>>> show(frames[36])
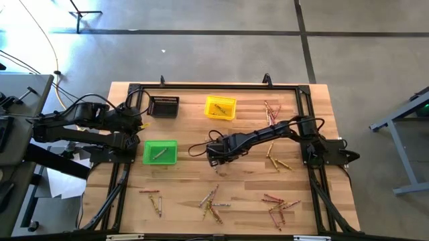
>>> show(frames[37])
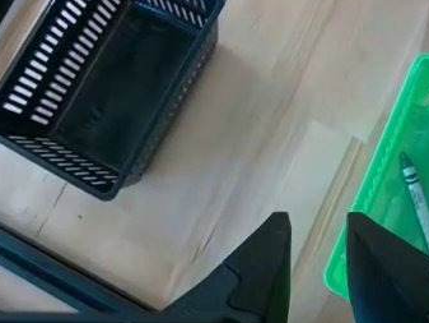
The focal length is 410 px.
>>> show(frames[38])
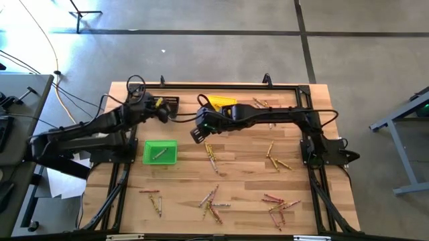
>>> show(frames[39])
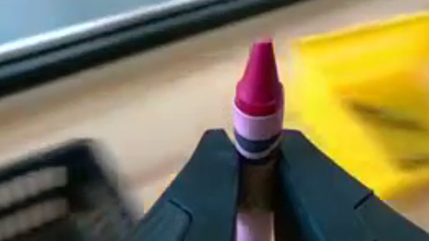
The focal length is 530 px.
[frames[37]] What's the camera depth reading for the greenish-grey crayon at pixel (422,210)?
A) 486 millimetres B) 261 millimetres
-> B
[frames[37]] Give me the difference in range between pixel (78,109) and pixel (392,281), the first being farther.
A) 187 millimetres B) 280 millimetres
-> B
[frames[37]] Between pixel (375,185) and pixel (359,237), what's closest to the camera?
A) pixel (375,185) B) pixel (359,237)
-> B
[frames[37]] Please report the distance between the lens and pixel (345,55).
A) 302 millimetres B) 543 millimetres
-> A
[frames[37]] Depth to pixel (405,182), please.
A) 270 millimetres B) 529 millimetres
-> A
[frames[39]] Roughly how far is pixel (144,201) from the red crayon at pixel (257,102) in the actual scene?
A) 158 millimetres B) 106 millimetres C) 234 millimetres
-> C
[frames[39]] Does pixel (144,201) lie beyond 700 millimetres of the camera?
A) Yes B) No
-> B
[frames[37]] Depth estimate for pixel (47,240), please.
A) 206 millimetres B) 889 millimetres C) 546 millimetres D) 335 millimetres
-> D
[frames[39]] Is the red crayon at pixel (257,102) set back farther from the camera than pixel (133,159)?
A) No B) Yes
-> A
